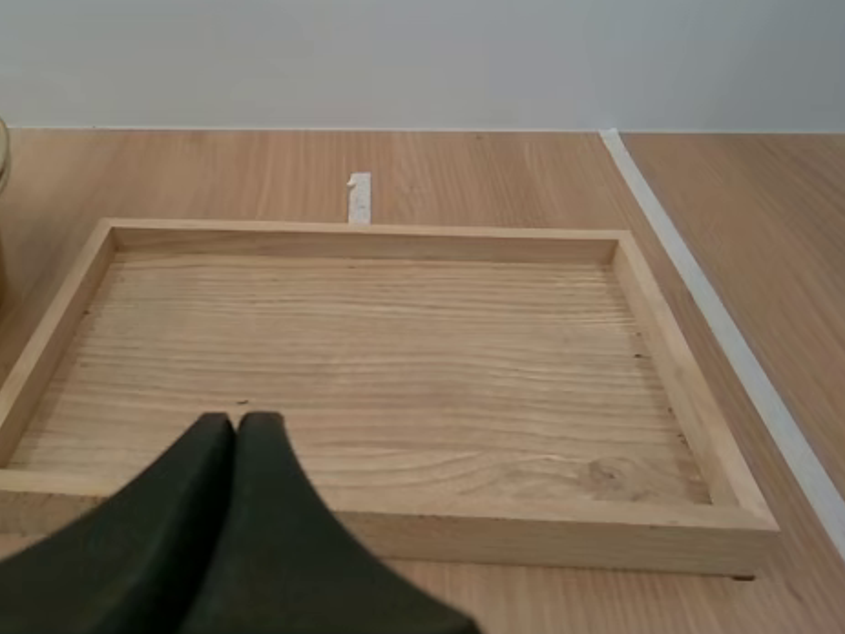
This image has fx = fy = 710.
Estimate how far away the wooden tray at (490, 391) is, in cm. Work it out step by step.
True span ≈ 25.8 cm
Edges: (13, 370), (715, 405)
Span in pixels = sqrt((715 - 13)^2 + (405 - 370)^2) = 703 px
Depth = focal length * true span / span in pixels = 710 * 25.8 / 703 = 26.1 cm
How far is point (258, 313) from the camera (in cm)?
31.8
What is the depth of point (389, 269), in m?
0.34
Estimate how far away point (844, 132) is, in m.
0.46
